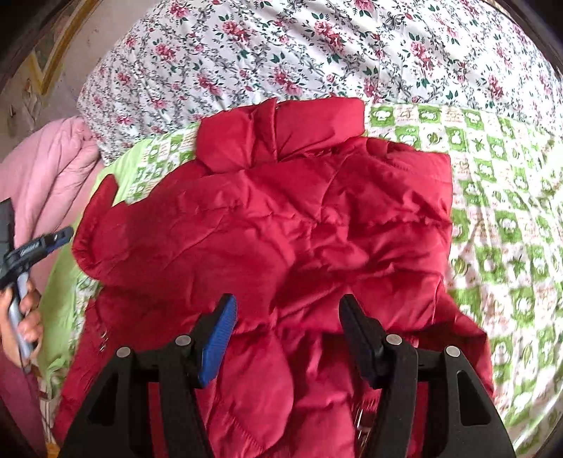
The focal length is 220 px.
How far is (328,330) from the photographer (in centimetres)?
14.3

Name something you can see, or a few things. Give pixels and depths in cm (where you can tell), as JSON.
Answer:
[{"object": "red quilted jacket", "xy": [274, 228], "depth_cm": 19.3}, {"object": "floral bedsheet", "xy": [317, 53]}, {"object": "green-and-white checked blanket", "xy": [500, 218]}]

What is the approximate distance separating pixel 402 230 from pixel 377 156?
0.07 metres

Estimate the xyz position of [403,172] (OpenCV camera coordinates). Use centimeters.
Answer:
(9.9, -5.7, 15.7)

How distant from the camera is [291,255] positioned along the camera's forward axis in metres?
0.18

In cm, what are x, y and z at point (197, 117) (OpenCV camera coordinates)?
(-18.3, -25.7, 37.1)

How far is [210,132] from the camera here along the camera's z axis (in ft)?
0.98

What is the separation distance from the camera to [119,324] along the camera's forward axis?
190mm

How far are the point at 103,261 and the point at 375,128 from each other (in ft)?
1.47

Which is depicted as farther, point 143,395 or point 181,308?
point 181,308

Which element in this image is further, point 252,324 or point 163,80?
point 163,80

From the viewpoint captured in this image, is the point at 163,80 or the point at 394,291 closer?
the point at 394,291

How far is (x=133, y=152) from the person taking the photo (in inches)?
16.66

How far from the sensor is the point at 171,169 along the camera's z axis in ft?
1.27

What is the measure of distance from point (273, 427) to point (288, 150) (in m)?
0.28

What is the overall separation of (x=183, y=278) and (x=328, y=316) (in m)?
0.13

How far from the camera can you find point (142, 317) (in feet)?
0.61

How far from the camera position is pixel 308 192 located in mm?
196
